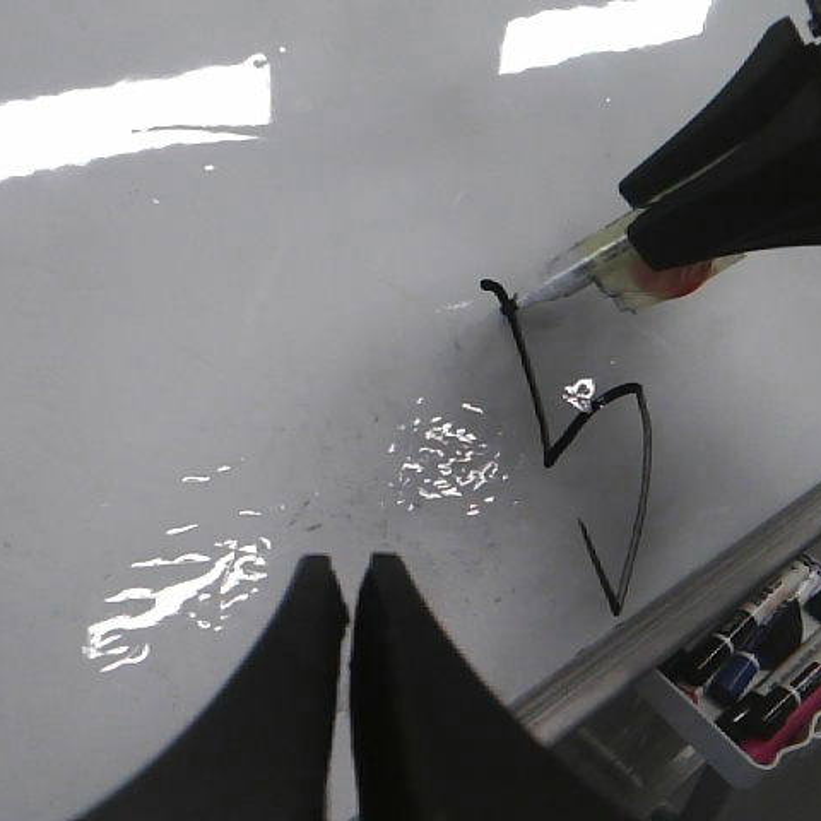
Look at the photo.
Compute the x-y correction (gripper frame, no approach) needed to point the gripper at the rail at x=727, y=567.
Go 6.3 in to the right and 5.0 in down.
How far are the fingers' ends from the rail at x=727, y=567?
The gap is 11.3 in.
